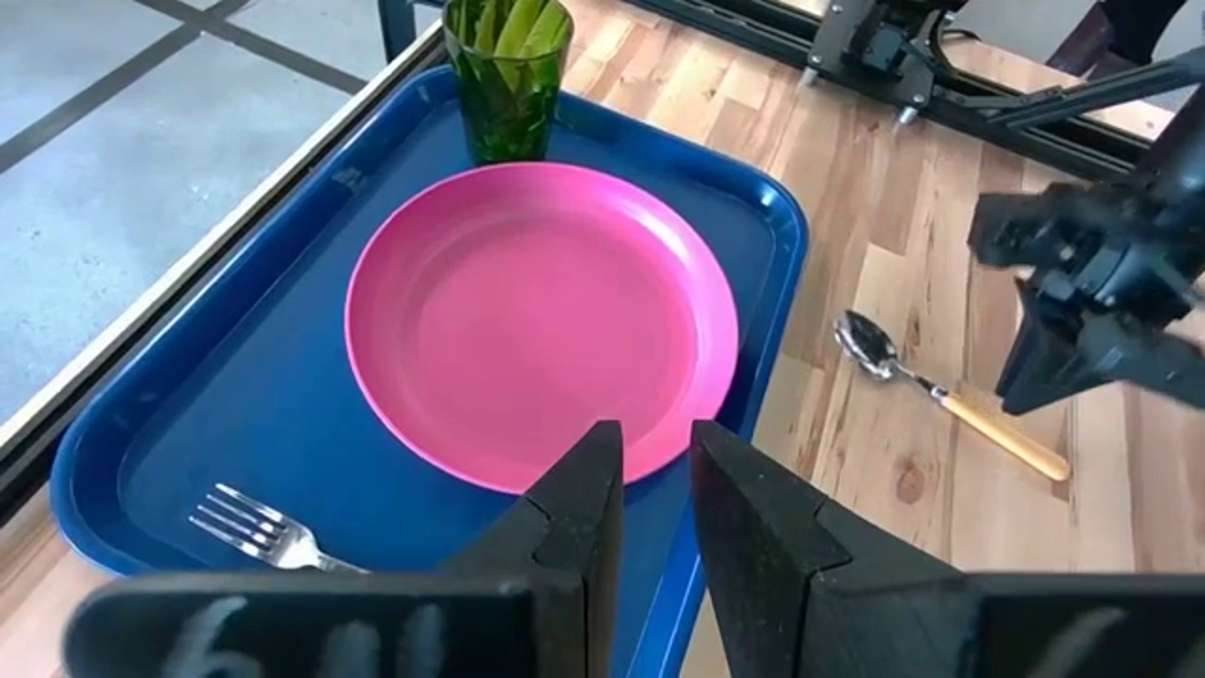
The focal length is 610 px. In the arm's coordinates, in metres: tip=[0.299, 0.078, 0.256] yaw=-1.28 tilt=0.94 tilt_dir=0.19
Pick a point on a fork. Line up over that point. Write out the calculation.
Fork: at (232, 516)
Going straight down, the gripper lands at: (565, 646)
Offset right in the image ≈ -0.189 m
Offset up in the image ≈ 0.061 m
Image right, in the arm's axes = (cos(yaw), sin(yaw)) = (cos(-1.28), sin(-1.28)) = (0.287, -0.958)
Image up, in the arm's axes = (-sin(yaw), cos(yaw)) = (0.958, 0.287)
Move = offset right × image right + offset up × image up = -0.189 × (0.287, -0.958) + 0.061 × (0.958, 0.287) = (0.004, 0.199) m
Goal = tip + move = (0.299, 0.078) + (0.004, 0.199) = (0.303, 0.277) m
Distance to move = √(0.004² + 0.199²) = 0.199 m
Lined up already (within 0.02 m)? 0.199 ≥ 0.02, so no
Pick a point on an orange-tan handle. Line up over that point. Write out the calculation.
Orange-tan handle: at (1002, 434)
Going straight down, the gripper lands at: (565, 646)
Offset right in the image ≈ 0.313 m
Offset up in the image ≈ 0.141 m
Image right, in the arm's axes = (cos(yaw), sin(yaw)) = (cos(-1.28), sin(-1.28)) = (0.287, -0.958)
Image up, in the arm's axes = (-sin(yaw), cos(yaw)) = (0.958, 0.287)
Move = offset right × image right + offset up × image up = 0.313 × (0.287, -0.958) + 0.141 × (0.958, 0.287) = (0.225, -0.259) m
Goal = tip + move = (0.299, 0.078) + (0.225, -0.259) = (0.524, -0.181) m
Distance to move = √(0.225² + (-0.259)²) = 0.343 m
Lined up already (within 0.02 m)? 0.343 ≥ 0.02, so no
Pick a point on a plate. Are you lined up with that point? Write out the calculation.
Plate: at (541, 313)
Going straight down, the gripper lands at: (565, 646)
Offset right in the image ≈ -0.025 m
Offset up in the image ≈ 0.207 m
Image right, in the arm's axes = (cos(yaw), sin(yaw)) = (cos(-1.28), sin(-1.28)) = (0.287, -0.958)
Image up, in the arm's axes = (-sin(yaw), cos(yaw)) = (0.958, 0.287)
Move = offset right × image right + offset up × image up = -0.025 × (0.287, -0.958) + 0.207 × (0.958, 0.287) = (0.191, 0.083) m
Goal = tip + move = (0.299, 0.078) + (0.191, 0.083) = (0.490, 0.161) m
Distance to move = √(0.191² + 0.083²) = 0.208 m
Lined up (within 0.02 m)? 0.208 ≥ 0.02, so no
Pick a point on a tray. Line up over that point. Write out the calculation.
Tray: at (232, 405)
Going straight down, the gripper lands at: (565, 646)
Offset right in the image ≈ -0.208 m
Offset up in the image ≈ 0.127 m
Image right, in the arm's axes = (cos(yaw), sin(yaw)) = (cos(-1.28), sin(-1.28)) = (0.287, -0.958)
Image up, in the arm's axes = (-sin(yaw), cos(yaw)) = (0.958, 0.287)
Move = offset right × image right + offset up × image up = -0.208 × (0.287, -0.958) + 0.127 × (0.958, 0.287) = (0.062, 0.236) m
Goal = tip + move = (0.299, 0.078) + (0.062, 0.236) = (0.361, 0.314) m
Distance to move = √(0.062² + 0.236²) = 0.244 m
Lined up already (within 0.02 m)? 0.244 ≥ 0.02, so no
